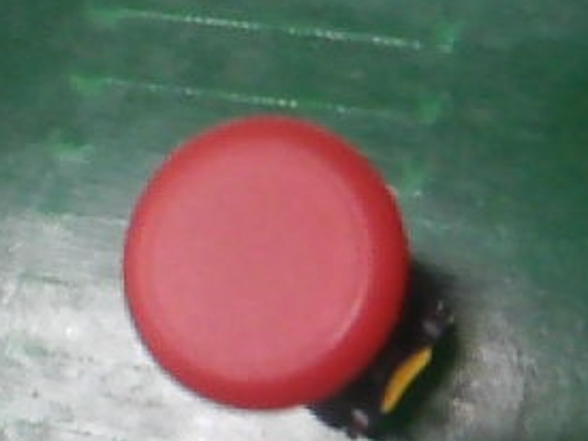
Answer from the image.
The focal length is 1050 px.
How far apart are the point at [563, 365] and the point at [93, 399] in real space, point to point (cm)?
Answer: 9.4
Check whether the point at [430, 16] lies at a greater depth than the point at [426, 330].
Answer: Yes.
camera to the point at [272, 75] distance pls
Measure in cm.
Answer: 22.2
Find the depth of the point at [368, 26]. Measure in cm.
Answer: 22.1
